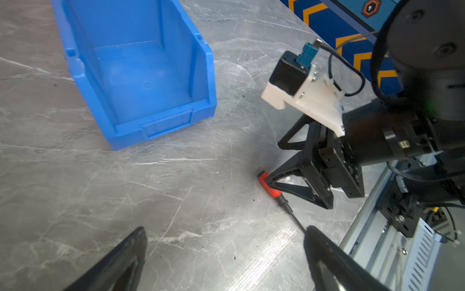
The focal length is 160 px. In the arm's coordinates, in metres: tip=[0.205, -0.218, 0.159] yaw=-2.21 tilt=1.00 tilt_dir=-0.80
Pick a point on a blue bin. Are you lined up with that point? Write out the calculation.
Blue bin: pixel (138, 52)
Where the gripper would land, going straight down: (201, 240)
Gap right in the image: about -0.153 m
Gap up in the image: about 0.315 m
Image right, in the arm's axes = (cos(yaw), sin(yaw)) = (cos(-2.21), sin(-2.21)) = (-0.597, -0.803)
Image up, in the arm's axes = (-sin(yaw), cos(yaw)) = (0.803, -0.597)
Move = gap right * image right + gap up * image up = -0.153 * (-0.597, -0.803) + 0.315 * (0.803, -0.597) = (0.344, -0.065) m
Goal = tip + move = (0.205, -0.218) + (0.344, -0.065) = (0.549, -0.283) m
Length of the move = sqrt(0.344^2 + (-0.065)^2) = 0.350 m
Lined up (within 0.02 m)? 0.350 >= 0.02, so no
